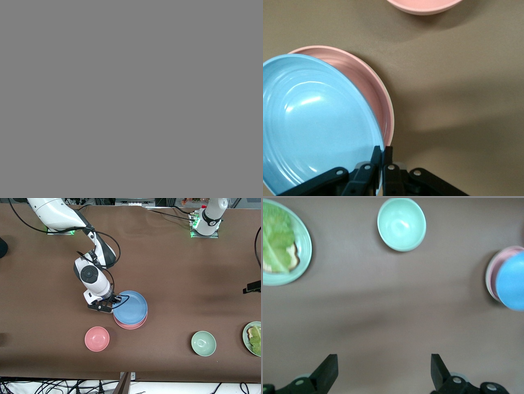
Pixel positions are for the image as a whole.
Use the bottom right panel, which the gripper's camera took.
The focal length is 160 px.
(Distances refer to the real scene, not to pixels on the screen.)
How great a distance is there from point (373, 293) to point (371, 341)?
0.524 feet

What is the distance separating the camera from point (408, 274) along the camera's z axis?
502 millimetres

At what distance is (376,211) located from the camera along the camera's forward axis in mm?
447

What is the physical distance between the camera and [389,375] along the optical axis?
55.2cm

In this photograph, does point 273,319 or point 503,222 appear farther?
point 503,222

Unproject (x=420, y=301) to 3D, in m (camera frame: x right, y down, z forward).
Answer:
(0.085, 0.013, 0.528)

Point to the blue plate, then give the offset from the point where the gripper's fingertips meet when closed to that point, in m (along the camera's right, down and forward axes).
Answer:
(512, 282), offset (0.382, -0.111, 0.329)

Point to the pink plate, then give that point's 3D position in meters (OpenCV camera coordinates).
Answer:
(495, 271), at (0.348, -0.090, 0.541)

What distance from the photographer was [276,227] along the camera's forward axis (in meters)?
0.37

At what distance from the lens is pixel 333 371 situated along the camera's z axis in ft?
0.46

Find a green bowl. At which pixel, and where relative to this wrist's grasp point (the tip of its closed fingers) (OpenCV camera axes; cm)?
[401,223], offset (3.1, -27.7, 29.2)

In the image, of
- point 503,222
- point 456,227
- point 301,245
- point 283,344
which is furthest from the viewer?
point 503,222

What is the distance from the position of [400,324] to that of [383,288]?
0.442 ft

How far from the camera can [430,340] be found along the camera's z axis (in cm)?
56.5

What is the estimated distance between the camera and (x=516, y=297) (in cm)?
49.6

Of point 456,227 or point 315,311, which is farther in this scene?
point 456,227

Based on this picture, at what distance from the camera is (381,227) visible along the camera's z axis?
42.6 centimetres

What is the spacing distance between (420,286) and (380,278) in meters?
0.14

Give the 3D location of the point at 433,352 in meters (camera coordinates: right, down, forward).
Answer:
(0.142, 0.199, 0.577)

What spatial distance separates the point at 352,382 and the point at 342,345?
0.14 m
